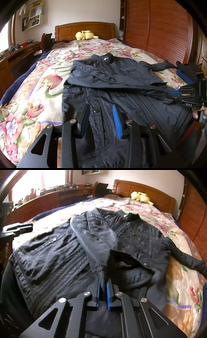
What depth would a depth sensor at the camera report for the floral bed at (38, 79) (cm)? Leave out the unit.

37.2

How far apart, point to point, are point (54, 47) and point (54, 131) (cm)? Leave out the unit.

146.9

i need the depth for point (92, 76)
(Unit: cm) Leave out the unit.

34.8

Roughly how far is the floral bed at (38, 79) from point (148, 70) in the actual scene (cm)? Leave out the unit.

69.0

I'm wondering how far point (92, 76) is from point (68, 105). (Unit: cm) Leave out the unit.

16.9

